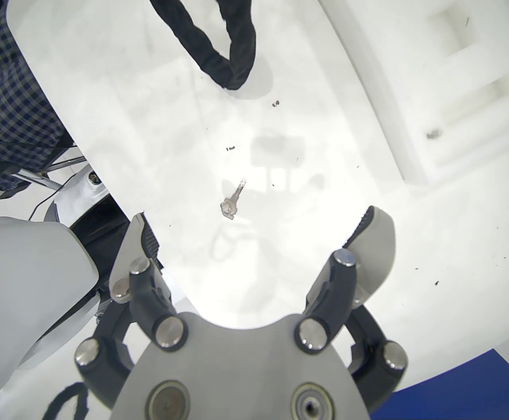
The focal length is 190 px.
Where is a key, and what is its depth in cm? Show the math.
Position in the image: (232, 201)
Edges: (224, 216), (243, 178)
Size in the image = √((243 - 224)² + (216 - 178)²) = 42 px
Actual size ≈ 6.3 cm
Depth = focal length · actual size / size in the image = 190 · 6.3 / 42 = 28.5 cm
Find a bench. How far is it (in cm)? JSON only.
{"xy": [159, 100], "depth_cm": 26.6}
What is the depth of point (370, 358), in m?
0.065
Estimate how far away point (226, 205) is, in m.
0.284
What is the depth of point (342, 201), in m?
0.255
